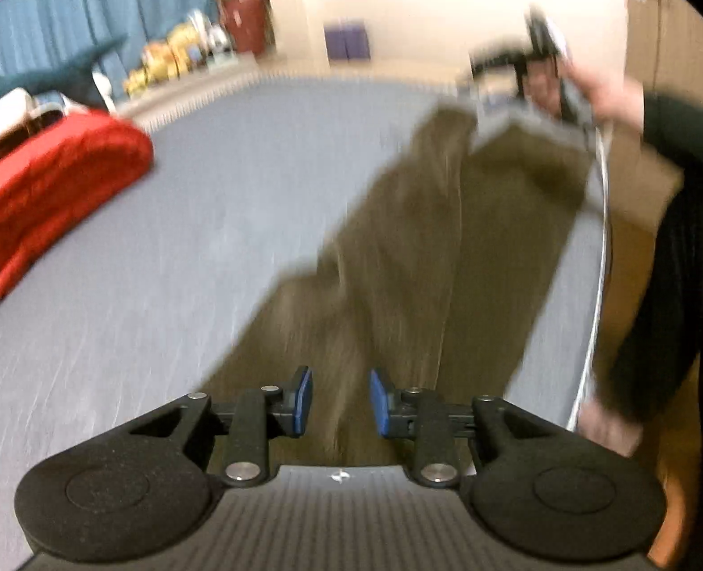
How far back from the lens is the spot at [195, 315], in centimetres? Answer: Around 36.4 centimetres.
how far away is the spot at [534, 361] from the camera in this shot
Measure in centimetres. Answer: 28.1 centimetres or so.
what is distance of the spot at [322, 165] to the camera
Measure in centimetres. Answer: 59.2 centimetres, roughly.
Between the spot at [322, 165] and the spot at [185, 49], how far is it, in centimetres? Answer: Close to 130.0 centimetres.
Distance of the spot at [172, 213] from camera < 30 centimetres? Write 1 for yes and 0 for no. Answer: 0
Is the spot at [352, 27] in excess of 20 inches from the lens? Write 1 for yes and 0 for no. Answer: 1
